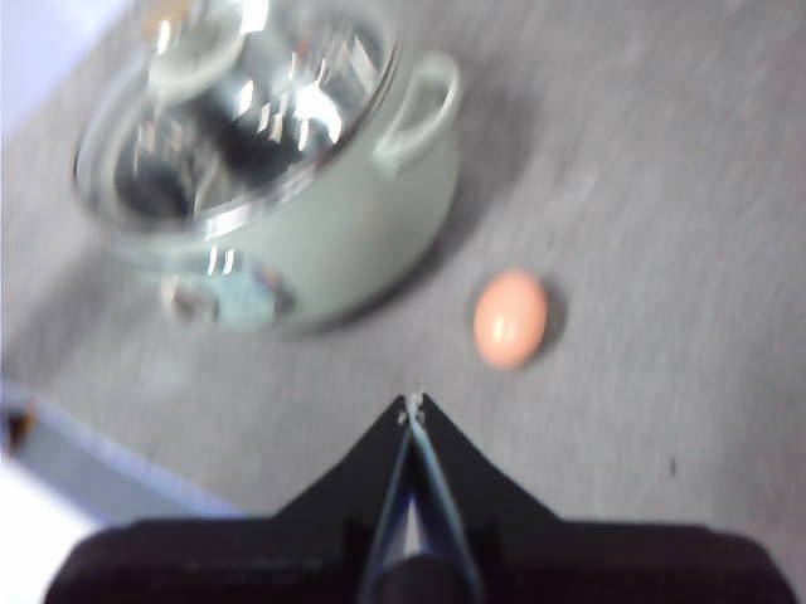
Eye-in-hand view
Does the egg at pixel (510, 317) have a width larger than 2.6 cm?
Yes

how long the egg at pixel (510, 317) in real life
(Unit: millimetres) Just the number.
63

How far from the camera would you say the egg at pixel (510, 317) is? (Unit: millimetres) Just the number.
332

